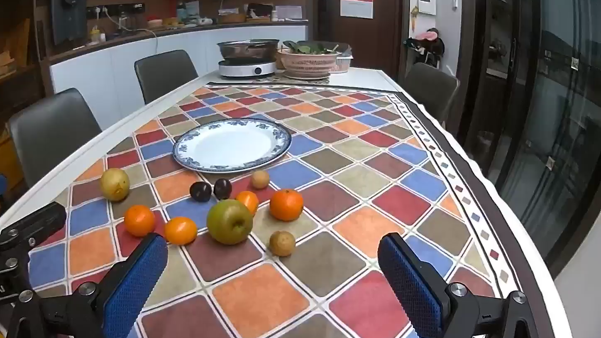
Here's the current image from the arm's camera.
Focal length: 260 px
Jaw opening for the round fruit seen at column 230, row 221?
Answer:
48mm
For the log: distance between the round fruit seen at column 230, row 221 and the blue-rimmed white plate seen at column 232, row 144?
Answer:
243mm
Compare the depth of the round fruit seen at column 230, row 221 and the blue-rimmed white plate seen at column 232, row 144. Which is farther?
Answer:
the blue-rimmed white plate
